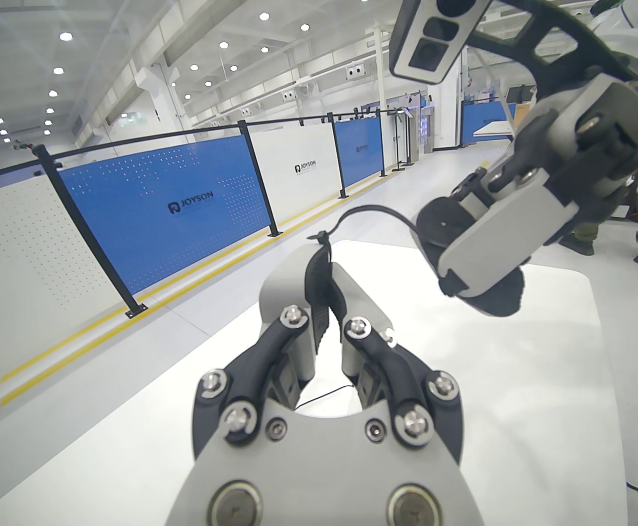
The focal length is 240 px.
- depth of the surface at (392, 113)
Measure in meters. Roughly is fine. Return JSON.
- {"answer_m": 4.2}
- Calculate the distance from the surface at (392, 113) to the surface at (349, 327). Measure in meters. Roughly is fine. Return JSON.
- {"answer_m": 5.1}
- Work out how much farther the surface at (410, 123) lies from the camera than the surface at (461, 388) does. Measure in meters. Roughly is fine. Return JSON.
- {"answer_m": 4.2}
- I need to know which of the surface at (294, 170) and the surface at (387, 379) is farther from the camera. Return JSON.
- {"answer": "surface at (294, 170)"}
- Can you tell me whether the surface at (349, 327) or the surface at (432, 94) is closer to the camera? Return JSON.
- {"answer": "surface at (349, 327)"}
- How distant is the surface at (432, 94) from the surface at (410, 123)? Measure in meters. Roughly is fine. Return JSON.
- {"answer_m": 0.8}
